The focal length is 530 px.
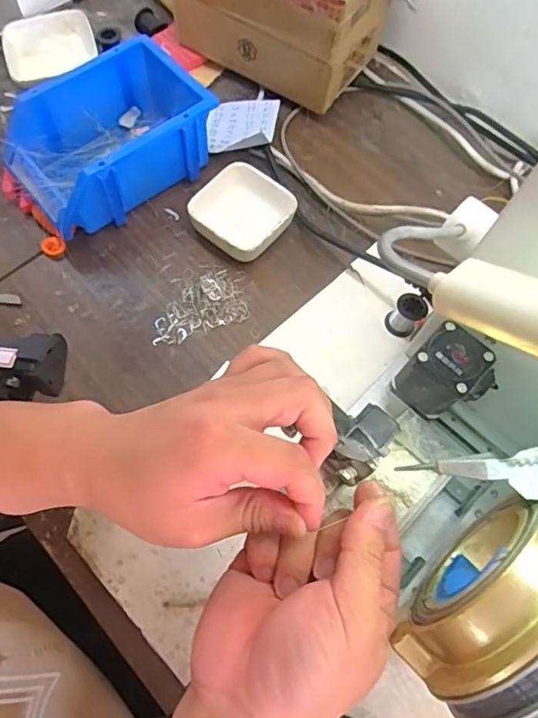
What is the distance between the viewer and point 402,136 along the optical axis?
0.588 meters

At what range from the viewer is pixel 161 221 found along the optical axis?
0.516 metres

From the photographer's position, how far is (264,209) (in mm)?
522

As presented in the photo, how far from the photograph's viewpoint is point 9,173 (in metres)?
0.512

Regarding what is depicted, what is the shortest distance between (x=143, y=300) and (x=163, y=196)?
0.119 m

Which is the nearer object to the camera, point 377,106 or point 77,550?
point 77,550

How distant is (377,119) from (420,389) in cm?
36.3

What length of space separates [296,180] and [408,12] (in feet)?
0.682

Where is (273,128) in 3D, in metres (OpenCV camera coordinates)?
(0.004, -0.245, 0.564)

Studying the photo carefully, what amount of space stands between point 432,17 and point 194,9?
0.248 meters

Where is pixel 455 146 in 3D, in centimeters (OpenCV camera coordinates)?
(19.8, -22.7, 58.2)

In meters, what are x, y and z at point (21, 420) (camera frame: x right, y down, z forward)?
(-0.147, 0.037, 0.304)

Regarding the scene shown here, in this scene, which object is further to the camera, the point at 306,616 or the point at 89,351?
the point at 89,351

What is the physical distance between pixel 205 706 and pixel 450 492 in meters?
0.244

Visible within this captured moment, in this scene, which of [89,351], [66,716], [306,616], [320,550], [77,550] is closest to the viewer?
[306,616]

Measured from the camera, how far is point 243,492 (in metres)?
0.274

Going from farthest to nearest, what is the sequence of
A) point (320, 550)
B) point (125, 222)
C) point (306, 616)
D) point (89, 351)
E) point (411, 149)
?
point (411, 149) → point (125, 222) → point (89, 351) → point (320, 550) → point (306, 616)

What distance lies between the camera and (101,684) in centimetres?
38.1

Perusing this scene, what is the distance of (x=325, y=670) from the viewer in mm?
227

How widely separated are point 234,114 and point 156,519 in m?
0.465

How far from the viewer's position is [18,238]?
1.652ft

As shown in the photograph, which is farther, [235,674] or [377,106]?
[377,106]

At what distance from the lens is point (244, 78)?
59.6 cm
